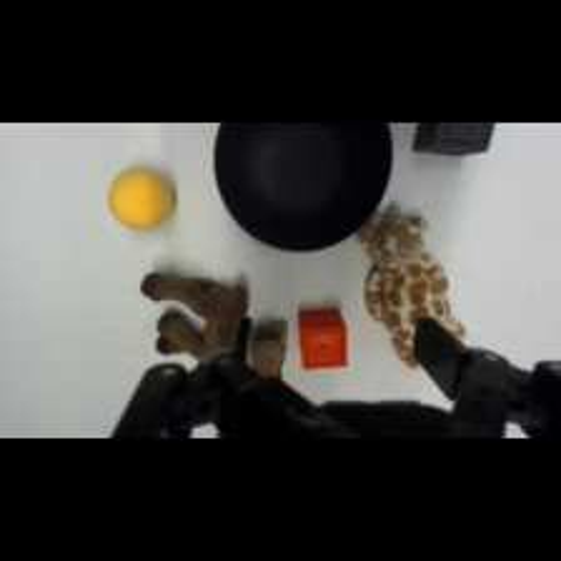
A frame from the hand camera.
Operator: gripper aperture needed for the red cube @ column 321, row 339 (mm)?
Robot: around 55 millimetres
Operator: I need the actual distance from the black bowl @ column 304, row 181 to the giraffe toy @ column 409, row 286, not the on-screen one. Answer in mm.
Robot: around 176 millimetres
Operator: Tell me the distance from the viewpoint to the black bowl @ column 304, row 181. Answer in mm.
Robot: around 364 millimetres
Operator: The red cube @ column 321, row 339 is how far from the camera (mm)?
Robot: around 375 millimetres
